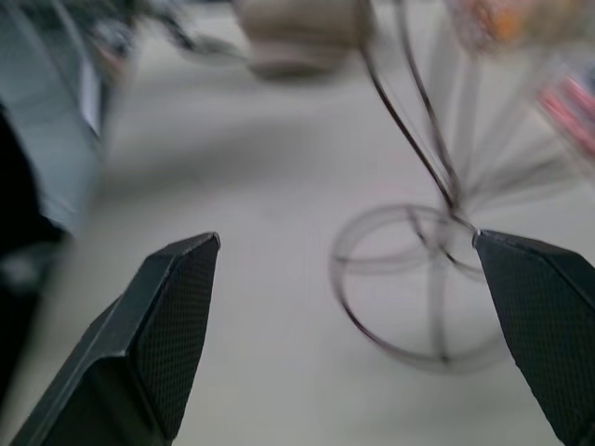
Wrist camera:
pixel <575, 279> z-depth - 0.067 meters
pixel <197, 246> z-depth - 0.085 meters
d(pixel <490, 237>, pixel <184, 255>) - 0.077 meters
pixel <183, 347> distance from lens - 0.074 meters
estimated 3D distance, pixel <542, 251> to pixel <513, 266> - 0.009 meters
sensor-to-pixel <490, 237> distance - 0.095 meters
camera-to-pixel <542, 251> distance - 0.076 meters
